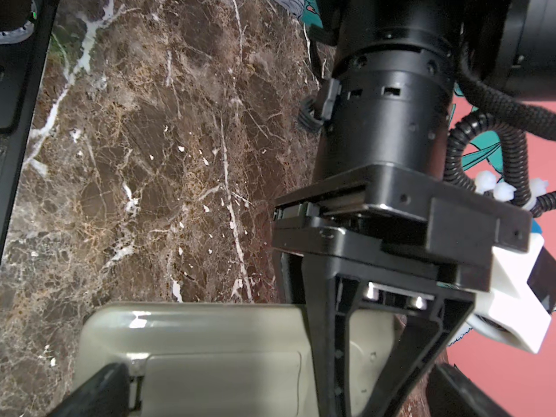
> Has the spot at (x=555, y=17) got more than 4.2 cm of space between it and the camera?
Yes
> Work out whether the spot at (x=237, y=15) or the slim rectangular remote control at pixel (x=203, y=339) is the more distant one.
spot at (x=237, y=15)
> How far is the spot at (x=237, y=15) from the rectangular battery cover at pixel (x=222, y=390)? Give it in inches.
19.1
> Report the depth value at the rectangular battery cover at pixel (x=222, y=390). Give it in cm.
10.4
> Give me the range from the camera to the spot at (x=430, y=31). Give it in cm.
12.2
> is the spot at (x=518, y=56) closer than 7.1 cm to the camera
No
